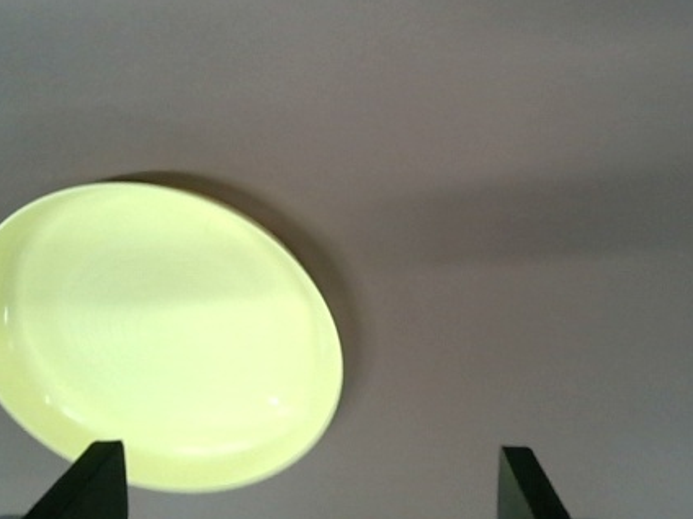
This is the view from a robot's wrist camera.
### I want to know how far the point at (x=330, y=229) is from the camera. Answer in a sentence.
Along the camera's viewing axis, the point at (x=330, y=229) is 11.3 inches out.

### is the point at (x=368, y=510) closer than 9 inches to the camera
no

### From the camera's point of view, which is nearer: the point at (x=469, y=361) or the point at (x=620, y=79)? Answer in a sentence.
From the camera's viewpoint, the closer of the point at (x=469, y=361) and the point at (x=620, y=79) is the point at (x=620, y=79).

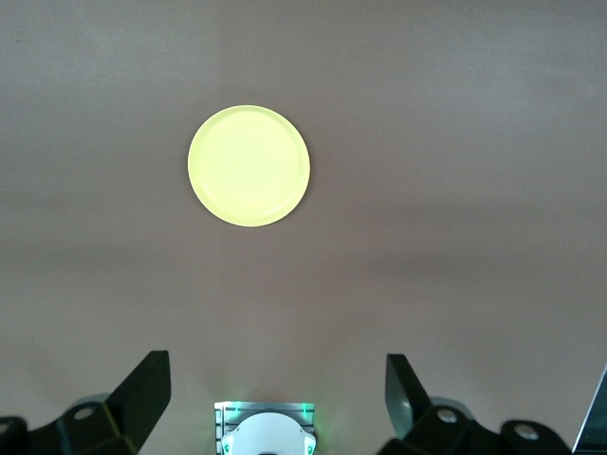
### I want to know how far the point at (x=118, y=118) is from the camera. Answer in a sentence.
Along the camera's viewing axis, the point at (x=118, y=118) is 21.5 inches out.

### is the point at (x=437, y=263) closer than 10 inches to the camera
no

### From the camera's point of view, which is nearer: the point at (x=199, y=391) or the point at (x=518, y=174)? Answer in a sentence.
From the camera's viewpoint, the closer of the point at (x=199, y=391) and the point at (x=518, y=174) is the point at (x=518, y=174).

